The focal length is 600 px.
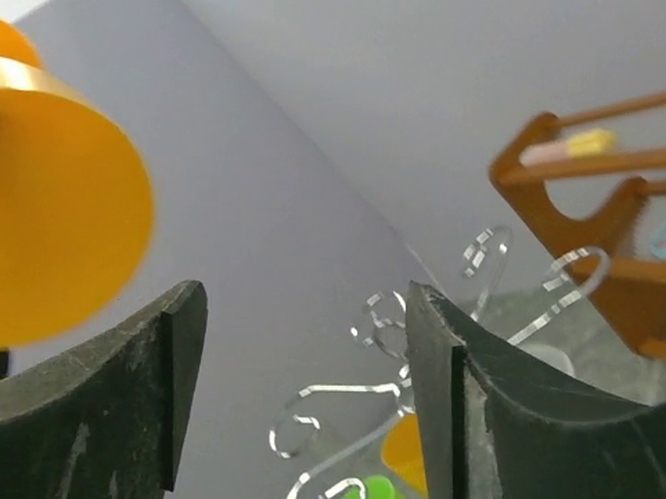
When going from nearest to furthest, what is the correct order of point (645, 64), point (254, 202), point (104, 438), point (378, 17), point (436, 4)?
point (104, 438) < point (645, 64) < point (436, 4) < point (378, 17) < point (254, 202)

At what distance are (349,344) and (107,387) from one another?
99.0 cm

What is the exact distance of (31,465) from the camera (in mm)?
63

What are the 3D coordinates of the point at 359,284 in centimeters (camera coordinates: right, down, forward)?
(4.7, 6.2, 109.9)

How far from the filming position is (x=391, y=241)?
1157mm

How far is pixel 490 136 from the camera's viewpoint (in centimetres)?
85.9

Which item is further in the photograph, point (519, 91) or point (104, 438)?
point (519, 91)

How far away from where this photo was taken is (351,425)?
103.3 cm

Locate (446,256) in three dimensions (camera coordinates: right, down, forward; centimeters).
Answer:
(21.0, 1.2, 111.8)

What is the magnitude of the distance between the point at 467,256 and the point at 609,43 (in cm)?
49.0

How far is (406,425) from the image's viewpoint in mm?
674

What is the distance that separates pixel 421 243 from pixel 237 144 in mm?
391

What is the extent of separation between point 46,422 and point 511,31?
758 mm

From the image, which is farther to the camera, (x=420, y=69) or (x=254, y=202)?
(x=254, y=202)

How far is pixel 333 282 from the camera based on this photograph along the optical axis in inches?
42.16

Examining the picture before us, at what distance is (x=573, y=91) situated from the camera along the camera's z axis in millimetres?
732

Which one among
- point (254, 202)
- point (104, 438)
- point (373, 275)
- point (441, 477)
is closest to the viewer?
point (104, 438)

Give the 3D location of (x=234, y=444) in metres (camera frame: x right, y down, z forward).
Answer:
(-0.150, 0.295, 0.925)

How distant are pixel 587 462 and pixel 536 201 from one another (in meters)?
0.64

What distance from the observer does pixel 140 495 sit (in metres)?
0.10

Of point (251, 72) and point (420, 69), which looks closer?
point (420, 69)

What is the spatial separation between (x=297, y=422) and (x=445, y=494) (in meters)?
0.91

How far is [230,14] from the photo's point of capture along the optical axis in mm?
990
